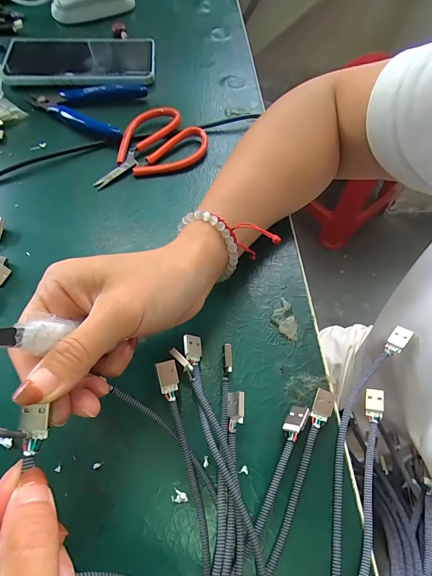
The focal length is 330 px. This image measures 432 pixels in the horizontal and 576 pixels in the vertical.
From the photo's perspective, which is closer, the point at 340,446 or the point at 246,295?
the point at 340,446

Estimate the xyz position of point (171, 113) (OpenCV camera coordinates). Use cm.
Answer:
(-4.6, -17.5, 34.6)

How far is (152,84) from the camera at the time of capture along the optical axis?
1.269 ft

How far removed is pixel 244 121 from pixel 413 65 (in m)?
0.16

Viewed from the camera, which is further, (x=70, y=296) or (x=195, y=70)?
(x=195, y=70)

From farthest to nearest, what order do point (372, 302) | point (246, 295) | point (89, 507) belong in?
point (372, 302), point (246, 295), point (89, 507)

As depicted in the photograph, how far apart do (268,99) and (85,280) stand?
1323mm

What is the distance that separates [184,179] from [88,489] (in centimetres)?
25.8

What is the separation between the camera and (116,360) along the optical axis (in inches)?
7.16

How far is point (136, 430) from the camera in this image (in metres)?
0.20

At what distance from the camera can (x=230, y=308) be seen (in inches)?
9.65

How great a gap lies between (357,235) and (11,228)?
1140mm

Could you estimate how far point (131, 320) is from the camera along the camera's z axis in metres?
0.15

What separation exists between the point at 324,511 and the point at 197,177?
277 mm

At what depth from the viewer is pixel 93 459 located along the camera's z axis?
0.19 metres

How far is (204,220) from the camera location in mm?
206

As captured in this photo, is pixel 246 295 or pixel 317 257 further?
pixel 317 257

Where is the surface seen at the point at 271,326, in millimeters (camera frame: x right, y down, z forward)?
(40, 29, 240)

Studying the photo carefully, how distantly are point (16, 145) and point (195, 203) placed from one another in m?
0.19

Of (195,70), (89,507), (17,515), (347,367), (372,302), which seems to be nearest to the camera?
(17,515)

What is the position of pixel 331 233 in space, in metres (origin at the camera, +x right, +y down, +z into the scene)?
(0.393, -0.183, 1.156)

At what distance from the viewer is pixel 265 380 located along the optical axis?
22.0cm

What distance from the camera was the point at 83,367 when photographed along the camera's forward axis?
0.469 feet
